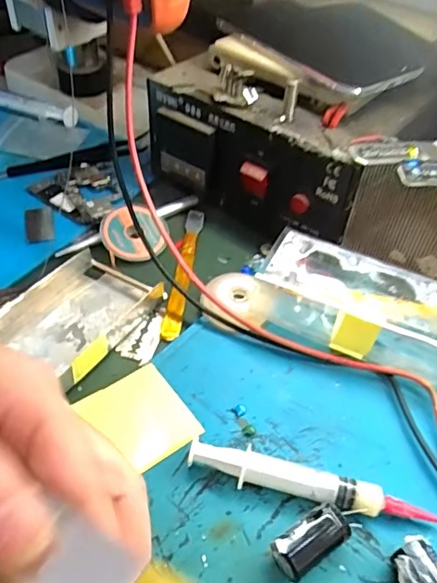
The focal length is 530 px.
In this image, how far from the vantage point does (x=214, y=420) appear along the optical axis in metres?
0.276

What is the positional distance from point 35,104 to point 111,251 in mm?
203

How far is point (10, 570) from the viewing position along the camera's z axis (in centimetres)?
13.0

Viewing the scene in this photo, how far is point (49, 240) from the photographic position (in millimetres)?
370

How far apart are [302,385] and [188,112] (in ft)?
0.634

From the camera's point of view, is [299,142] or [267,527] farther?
[299,142]

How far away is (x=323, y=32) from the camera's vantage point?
44.7 cm

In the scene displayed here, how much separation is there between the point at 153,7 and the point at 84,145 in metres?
0.181

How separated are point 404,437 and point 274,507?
7.9cm

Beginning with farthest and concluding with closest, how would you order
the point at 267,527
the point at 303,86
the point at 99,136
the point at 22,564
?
1. the point at 99,136
2. the point at 303,86
3. the point at 267,527
4. the point at 22,564

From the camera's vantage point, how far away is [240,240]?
1.239ft

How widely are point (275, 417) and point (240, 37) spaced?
0.249m

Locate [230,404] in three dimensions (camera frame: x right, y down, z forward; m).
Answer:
(0.007, 0.060, 0.282)

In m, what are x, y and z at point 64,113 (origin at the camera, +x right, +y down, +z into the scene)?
(-0.133, -0.154, 0.462)

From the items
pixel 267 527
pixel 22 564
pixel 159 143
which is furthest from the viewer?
pixel 159 143

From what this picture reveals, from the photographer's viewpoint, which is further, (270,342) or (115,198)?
(115,198)

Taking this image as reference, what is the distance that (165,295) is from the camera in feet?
1.100

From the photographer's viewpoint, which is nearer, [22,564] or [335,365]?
[22,564]

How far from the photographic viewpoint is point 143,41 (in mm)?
315

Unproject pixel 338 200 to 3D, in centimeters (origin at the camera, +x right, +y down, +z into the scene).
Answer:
(7.3, -5.5, 32.0)

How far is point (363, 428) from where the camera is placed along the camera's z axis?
275mm

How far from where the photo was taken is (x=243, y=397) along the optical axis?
28.6cm

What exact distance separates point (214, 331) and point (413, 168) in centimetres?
14.4
